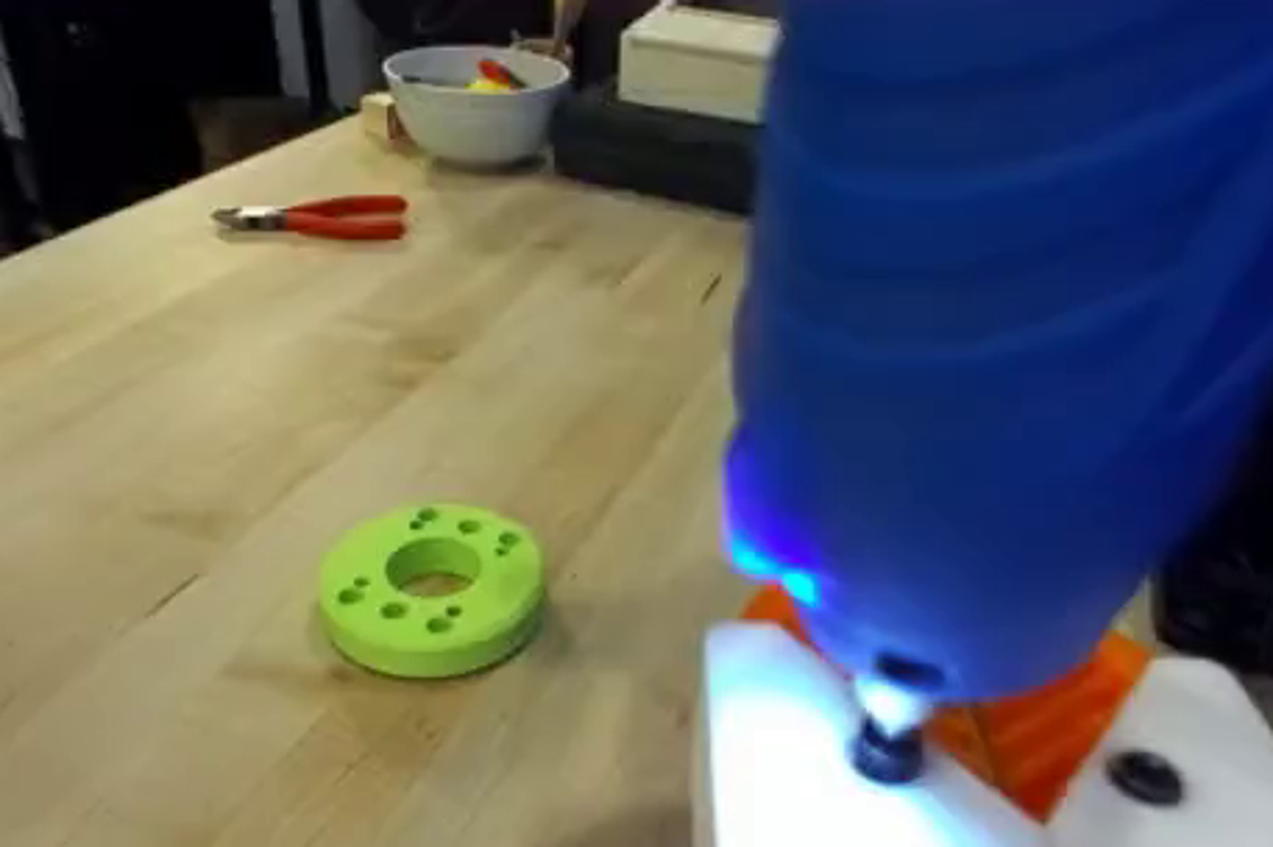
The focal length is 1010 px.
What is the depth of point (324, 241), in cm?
71.0
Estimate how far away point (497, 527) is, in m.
0.424
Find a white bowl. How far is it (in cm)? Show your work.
Position in the image: (477, 129)
Edge pixels: (396, 105), (552, 105)
Size in the image = 552 - 396 = 156 px
Actual size ~ 12.3 cm
Distance = focal length * actual size / size in the image = 1010 * 12.3 / 156 = 79.6 cm
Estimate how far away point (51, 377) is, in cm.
53.9
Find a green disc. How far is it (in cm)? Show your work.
Position in the image: (433, 569)
Edge pixels: (321, 590), (541, 590)
Size in the image = 541 - 321 = 220 px
Actual size ~ 8.3 cm
Distance = focal length * actual size / size in the image = 1010 * 8.3 / 220 = 38.1 cm
